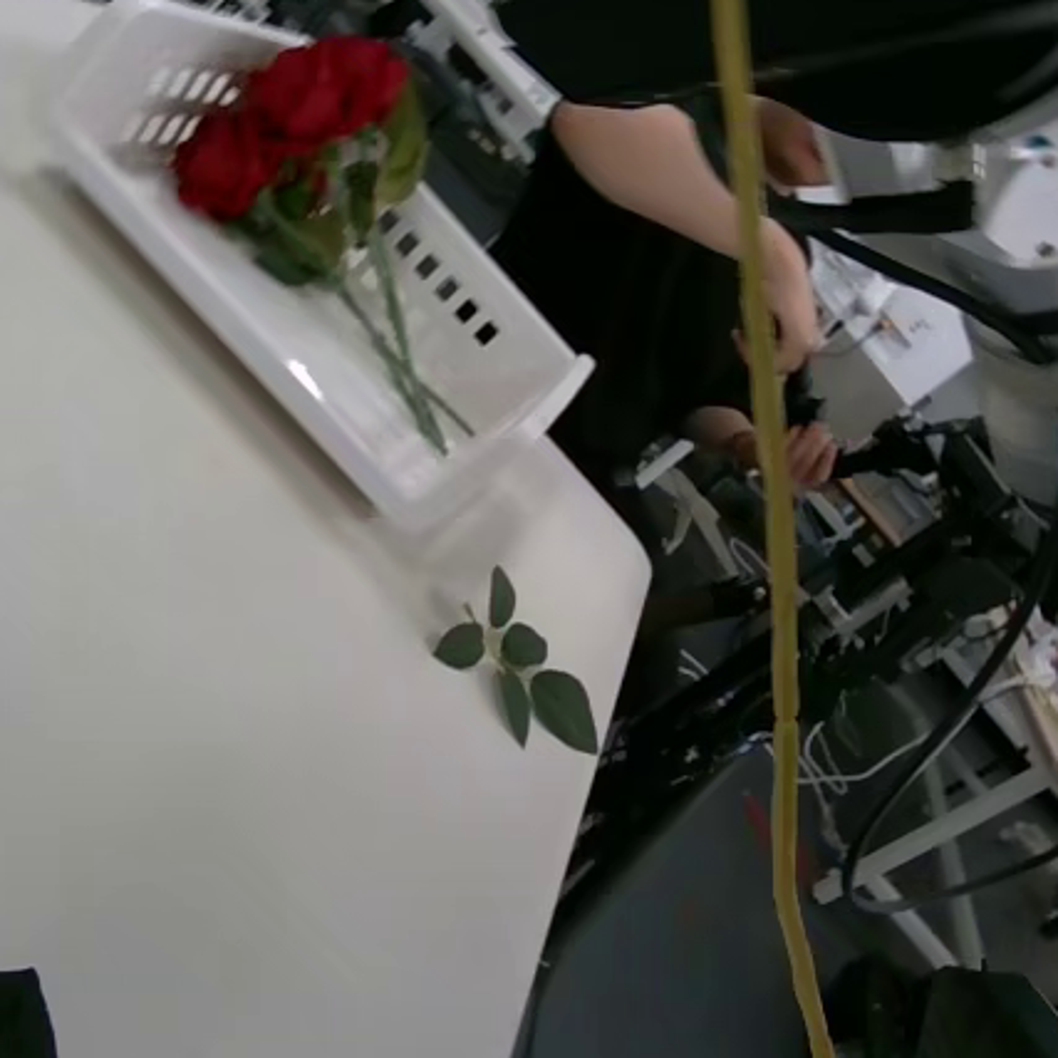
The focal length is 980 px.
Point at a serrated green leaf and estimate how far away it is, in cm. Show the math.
Location: (563, 707)
Edge pixels: (553, 673), (570, 746)
Span in pixels = sqrt((570 - 553)**2 + (746 - 673)**2) = 75 px
Real span ~ 4.9 cm
Depth = focal length * real span / span in pixels = 980 * 4.9 / 75 = 64.0 cm
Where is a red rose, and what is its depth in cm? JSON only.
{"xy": [328, 90], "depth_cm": 67.6}
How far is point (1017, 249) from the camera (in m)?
0.291
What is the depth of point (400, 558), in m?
0.633
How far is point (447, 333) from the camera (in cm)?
83.1
